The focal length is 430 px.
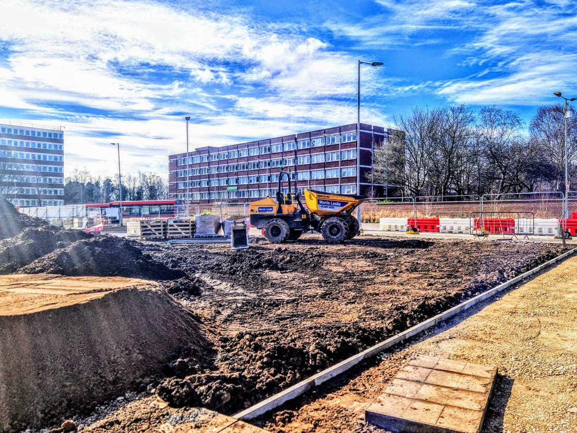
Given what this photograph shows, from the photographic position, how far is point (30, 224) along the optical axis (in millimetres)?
14930

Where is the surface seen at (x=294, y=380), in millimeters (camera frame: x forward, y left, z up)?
(4578, -64, -1729)

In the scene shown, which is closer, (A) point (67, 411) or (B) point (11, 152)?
(A) point (67, 411)

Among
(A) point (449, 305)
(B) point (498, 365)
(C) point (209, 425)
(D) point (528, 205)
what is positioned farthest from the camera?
(D) point (528, 205)

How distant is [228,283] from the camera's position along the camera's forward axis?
34.6 ft

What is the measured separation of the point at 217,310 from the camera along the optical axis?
7.64 metres

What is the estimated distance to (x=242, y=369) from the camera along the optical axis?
15.6 ft

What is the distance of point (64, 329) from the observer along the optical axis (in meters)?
4.45

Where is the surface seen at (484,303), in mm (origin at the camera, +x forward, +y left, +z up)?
(7930, -3587, -1600)

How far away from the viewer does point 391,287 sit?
9445 mm

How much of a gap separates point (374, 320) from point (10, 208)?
15503mm

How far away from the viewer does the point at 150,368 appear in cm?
471

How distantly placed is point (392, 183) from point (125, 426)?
45.0 m

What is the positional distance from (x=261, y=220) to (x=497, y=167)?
3165cm

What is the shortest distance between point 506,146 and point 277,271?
123 feet

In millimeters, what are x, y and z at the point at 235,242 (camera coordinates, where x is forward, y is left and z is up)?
(16969, 2069, -1029)

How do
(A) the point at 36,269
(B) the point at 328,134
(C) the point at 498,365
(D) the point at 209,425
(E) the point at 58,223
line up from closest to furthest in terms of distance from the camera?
1. (D) the point at 209,425
2. (C) the point at 498,365
3. (A) the point at 36,269
4. (E) the point at 58,223
5. (B) the point at 328,134

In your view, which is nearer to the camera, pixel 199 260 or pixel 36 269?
pixel 36 269

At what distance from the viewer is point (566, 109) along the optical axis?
27.8m

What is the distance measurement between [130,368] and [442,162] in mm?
43692

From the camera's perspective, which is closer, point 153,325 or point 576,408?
point 576,408

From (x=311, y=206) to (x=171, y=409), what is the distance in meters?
14.9

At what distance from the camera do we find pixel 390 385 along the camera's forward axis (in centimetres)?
422
